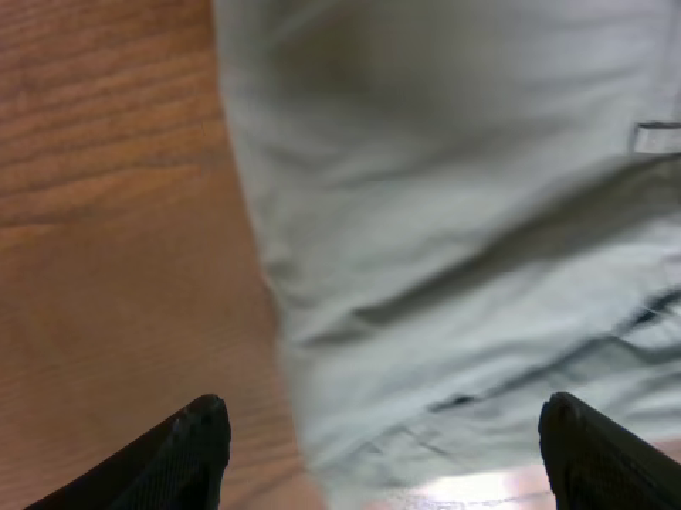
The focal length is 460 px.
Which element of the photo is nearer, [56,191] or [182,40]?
[182,40]

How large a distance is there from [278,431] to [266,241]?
0.117m

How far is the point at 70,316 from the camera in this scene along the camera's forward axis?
0.278 meters

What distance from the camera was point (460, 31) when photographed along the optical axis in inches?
8.01

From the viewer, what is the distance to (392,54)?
20.8 centimetres

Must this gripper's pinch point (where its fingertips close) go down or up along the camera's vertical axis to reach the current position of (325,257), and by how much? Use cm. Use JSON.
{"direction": "up", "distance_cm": 3.3}

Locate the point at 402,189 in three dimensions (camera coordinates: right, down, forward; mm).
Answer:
(31, -32, 225)

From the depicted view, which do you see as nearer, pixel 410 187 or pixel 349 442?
pixel 410 187

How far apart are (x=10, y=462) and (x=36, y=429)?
0.029 metres

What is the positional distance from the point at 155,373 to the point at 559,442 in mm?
248

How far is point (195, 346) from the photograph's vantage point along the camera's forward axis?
274 millimetres

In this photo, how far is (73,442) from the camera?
295 millimetres

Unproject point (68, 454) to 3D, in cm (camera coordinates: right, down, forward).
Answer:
(-16.5, 12.2, 29.6)

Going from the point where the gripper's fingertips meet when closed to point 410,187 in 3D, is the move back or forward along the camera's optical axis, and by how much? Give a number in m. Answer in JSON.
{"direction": "forward", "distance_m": 0.130}

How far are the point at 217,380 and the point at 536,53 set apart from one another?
0.243 metres

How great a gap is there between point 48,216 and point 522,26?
26.4cm

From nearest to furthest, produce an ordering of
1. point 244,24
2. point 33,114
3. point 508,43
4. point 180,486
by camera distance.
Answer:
point 180,486
point 508,43
point 244,24
point 33,114

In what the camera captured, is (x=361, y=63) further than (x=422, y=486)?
No

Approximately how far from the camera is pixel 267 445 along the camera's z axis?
283 mm

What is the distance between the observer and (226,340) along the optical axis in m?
0.272

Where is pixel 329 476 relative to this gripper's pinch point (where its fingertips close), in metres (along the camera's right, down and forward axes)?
(-0.014, 0.098, 0.179)

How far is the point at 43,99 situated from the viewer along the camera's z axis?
0.255 m

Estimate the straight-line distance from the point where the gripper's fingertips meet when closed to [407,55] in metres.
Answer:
0.169

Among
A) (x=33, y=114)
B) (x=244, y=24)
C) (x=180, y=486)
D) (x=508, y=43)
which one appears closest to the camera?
(x=180, y=486)

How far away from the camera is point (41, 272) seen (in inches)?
10.82

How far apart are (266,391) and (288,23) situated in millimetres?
200

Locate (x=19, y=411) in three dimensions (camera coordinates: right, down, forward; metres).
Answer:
(-0.191, 0.094, 0.294)
